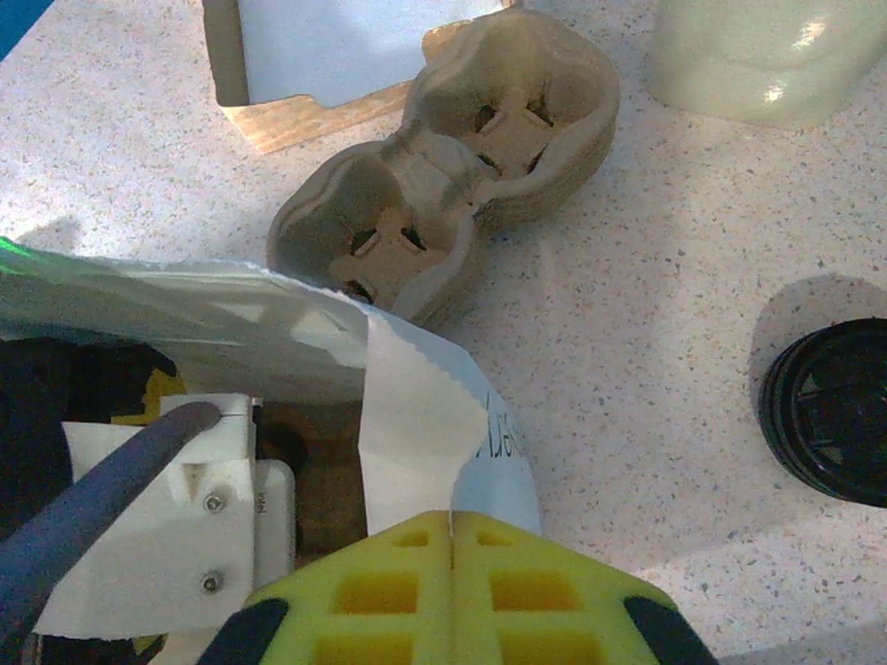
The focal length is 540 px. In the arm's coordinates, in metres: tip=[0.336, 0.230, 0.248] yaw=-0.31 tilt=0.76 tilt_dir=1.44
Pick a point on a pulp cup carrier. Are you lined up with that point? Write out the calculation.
Pulp cup carrier: pixel (451, 187)
Where the gripper would land if it went straight down: (521, 509)
Error right in the image ~ -0.024 m
Error up in the image ~ 0.164 m
Image right, in the arm's axes = (cos(yaw), sin(yaw)) = (cos(-0.31), sin(-0.31)) = (0.952, -0.305)
Image up, in the arm's axes = (-sin(yaw), cos(yaw)) = (0.305, 0.952)
Move = error right * image right + error up * image up = -0.024 * (0.952, -0.305) + 0.164 * (0.305, 0.952) = (0.027, 0.163) m
New position = tip + move = (0.336, 0.230) + (0.027, 0.163) = (0.363, 0.393) m
Length of the move = sqrt(0.027**2 + 0.163**2) = 0.165 m
Lined up (within 0.02 m)? 0.165 >= 0.02, so no
